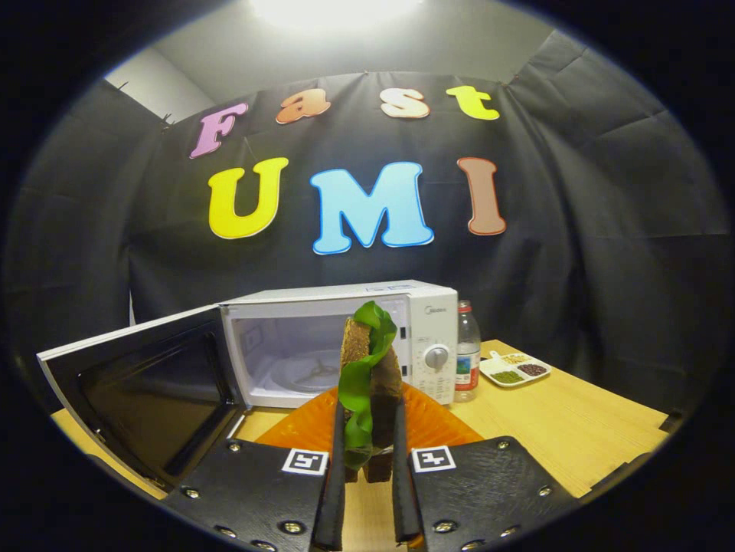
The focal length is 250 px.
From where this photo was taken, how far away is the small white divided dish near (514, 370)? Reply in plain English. Along the camera's viewing axis, the small white divided dish near (514, 370) is 44.2 cm out.
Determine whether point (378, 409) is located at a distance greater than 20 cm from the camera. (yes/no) No
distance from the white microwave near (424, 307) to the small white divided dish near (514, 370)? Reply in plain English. Straight-line distance, the white microwave near (424, 307) to the small white divided dish near (514, 370): 31.7 cm.
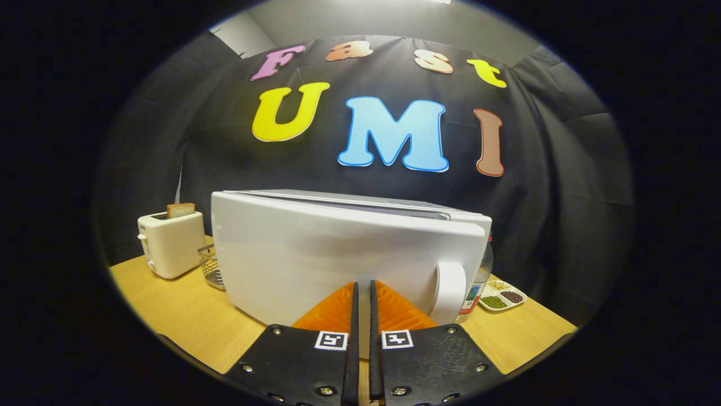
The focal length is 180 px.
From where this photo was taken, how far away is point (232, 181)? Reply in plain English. Along the camera's viewing axis, point (232, 181) is 57.4 cm out.
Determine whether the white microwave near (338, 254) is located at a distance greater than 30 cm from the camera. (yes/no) No
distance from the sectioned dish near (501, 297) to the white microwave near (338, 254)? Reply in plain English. Straight-line distance, the sectioned dish near (501, 297) to the white microwave near (338, 254): 43.1 cm.
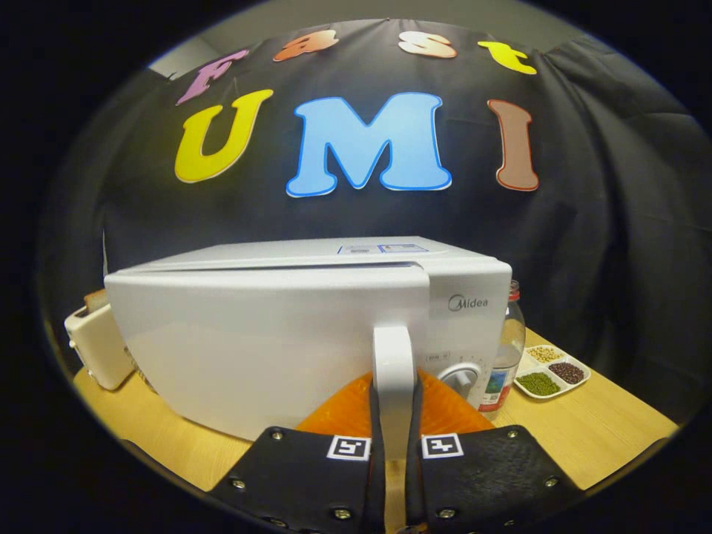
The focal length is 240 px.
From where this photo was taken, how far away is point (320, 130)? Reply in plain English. Along the camera's viewing axis, point (320, 130) is 45.6 cm out.
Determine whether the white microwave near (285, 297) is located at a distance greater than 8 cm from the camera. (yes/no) Yes
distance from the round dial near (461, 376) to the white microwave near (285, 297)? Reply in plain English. Straight-line distance, the round dial near (461, 376) to the white microwave near (285, 297): 14.9 cm.
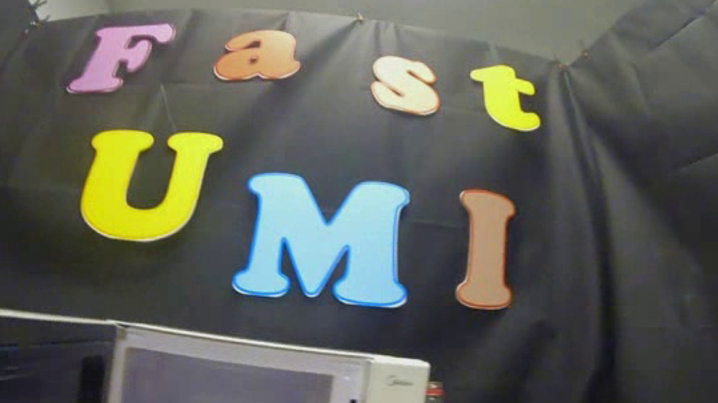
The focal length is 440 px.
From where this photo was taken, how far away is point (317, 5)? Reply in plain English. Along the camera's viewing axis, point (317, 5) is 248.3 cm out.
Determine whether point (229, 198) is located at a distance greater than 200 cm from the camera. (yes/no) No
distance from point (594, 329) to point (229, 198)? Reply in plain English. Straight-line distance, point (594, 329) to point (229, 198): 86.3 cm.
